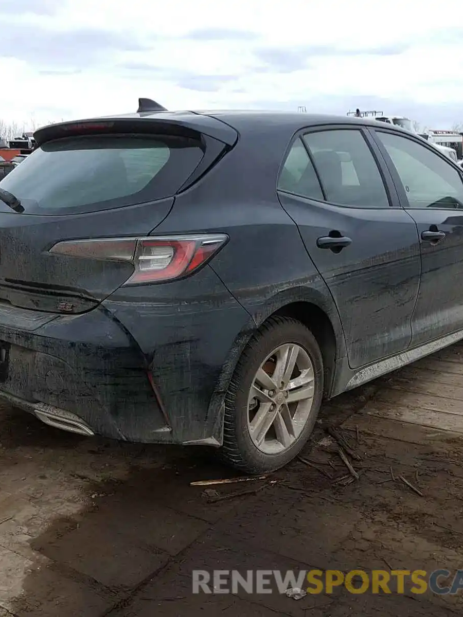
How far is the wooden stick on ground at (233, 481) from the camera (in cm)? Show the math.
Edges: (190, 484), (266, 478)
Actual size ~ 35.0 cm
Size in pixels = sqrt((266 - 190)**2 + (484 - 478)**2) = 76 px
Focal length ~ 700 px
Depth = focal length * actual size / size in pixels = 700 * 35.0 / 76 = 322.4 cm
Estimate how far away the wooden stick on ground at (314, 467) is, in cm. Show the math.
Edges: (298, 456), (333, 478)
Actual size ~ 19.7 cm
Size in pixels = sqrt((333 - 298)**2 + (478 - 456)**2) = 41 px
Depth = focal length * actual size / size in pixels = 700 * 19.7 / 41 = 336.3 cm
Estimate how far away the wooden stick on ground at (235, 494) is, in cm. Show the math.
Edges: (207, 502), (270, 485)
Actual size ~ 28.6 cm
Size in pixels = sqrt((270 - 207)**2 + (502 - 485)**2) = 65 px
Depth = focal length * actual size / size in pixels = 700 * 28.6 / 65 = 308.0 cm
